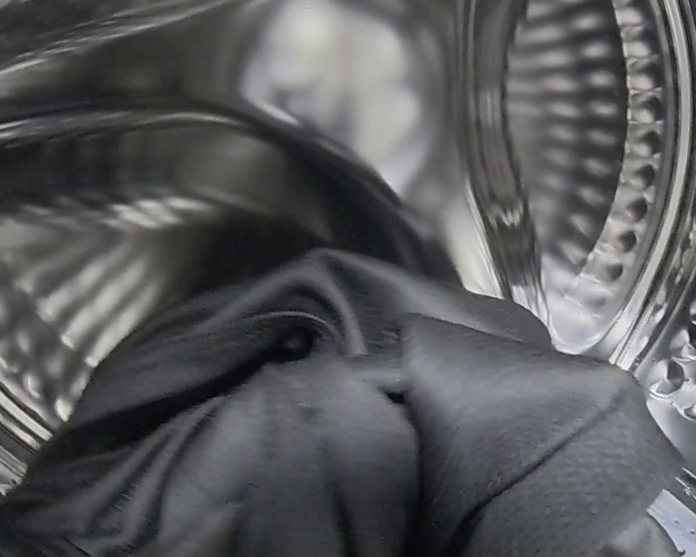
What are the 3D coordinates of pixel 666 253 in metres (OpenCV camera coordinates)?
(0.211, -0.018, 0.237)

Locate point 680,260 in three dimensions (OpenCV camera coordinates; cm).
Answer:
(21.8, -1.4, 23.0)

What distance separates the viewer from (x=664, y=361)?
0.22 m

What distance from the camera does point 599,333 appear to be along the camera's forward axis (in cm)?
24.5

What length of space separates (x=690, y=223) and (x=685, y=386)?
0.11m

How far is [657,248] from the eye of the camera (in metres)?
0.24

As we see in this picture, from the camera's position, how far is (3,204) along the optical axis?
16.3cm

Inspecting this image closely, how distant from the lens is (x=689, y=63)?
21.1 centimetres

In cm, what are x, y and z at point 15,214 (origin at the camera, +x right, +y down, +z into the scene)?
(-15.3, -3.0, 16.5)

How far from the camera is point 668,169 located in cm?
23.7

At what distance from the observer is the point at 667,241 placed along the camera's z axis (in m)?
0.24

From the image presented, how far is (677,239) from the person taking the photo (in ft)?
0.76

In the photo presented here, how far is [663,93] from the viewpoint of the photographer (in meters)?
0.23
